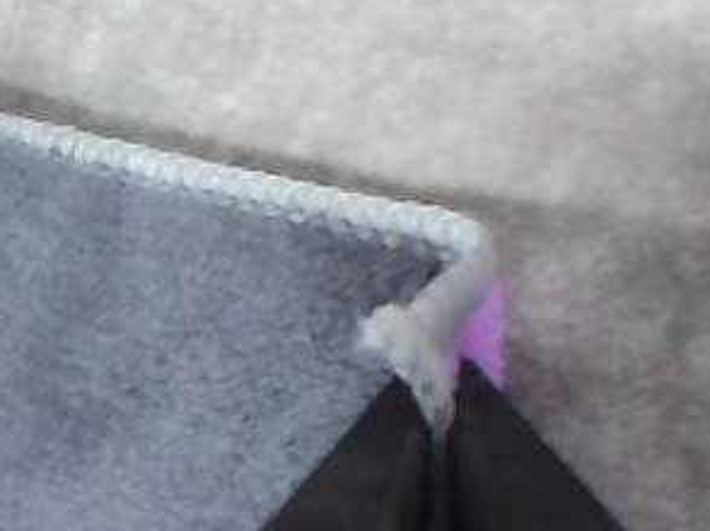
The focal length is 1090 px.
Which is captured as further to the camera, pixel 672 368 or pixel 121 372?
pixel 121 372

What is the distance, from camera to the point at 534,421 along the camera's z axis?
0.431 feet

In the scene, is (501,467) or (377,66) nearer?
(501,467)

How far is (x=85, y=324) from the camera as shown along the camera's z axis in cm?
18.1

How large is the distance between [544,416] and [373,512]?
0.043 metres

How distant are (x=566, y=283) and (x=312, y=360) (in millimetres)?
40

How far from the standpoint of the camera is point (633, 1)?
12.6 cm

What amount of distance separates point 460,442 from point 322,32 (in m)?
0.072

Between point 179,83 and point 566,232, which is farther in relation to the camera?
point 179,83

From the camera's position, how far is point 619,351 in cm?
12.5

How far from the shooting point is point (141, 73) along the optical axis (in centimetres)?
17.9

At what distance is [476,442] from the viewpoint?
0.347ft

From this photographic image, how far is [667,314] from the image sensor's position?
4.79 inches

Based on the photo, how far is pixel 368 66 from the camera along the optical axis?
15.0cm

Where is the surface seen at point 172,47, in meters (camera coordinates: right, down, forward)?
(-0.029, -0.035, 0.175)

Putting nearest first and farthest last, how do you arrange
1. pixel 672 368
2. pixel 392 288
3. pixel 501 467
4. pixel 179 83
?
1. pixel 501 467
2. pixel 672 368
3. pixel 392 288
4. pixel 179 83

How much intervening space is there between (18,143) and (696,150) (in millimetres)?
124

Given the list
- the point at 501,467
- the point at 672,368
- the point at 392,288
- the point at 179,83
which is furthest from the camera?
the point at 179,83

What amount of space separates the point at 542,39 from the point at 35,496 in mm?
111

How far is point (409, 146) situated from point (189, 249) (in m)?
0.042

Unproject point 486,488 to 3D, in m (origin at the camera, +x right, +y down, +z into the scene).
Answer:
(0.011, 0.019, 0.097)

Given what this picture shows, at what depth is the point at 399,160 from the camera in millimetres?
146

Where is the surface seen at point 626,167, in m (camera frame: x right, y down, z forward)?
(0.032, -0.011, 0.125)
